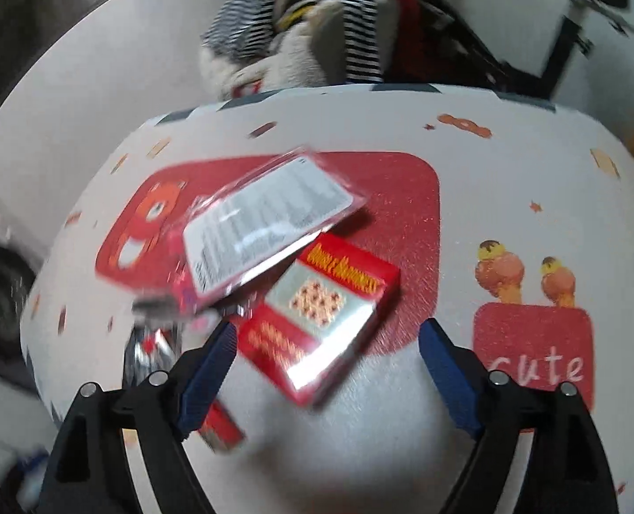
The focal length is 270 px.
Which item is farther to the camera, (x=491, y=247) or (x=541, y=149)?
(x=541, y=149)

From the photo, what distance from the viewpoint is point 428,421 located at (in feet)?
0.371

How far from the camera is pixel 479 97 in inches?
10.38

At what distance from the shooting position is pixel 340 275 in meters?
0.147

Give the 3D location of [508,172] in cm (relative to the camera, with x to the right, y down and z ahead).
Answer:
(16.7, -7.4, 18.6)

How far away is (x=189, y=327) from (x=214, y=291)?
1.24 inches

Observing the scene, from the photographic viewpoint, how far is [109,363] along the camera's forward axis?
179mm

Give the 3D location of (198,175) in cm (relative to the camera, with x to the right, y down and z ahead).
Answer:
(-14.1, -9.6, 29.0)

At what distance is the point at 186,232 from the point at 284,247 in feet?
0.326

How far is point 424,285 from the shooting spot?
156 millimetres

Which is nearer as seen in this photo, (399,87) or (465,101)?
(465,101)

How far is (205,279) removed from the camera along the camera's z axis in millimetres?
183

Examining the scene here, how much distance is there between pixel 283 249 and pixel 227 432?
0.125 m

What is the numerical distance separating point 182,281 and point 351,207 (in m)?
0.137

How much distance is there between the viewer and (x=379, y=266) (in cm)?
14.6

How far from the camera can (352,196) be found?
0.191 meters

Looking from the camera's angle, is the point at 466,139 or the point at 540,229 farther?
the point at 466,139
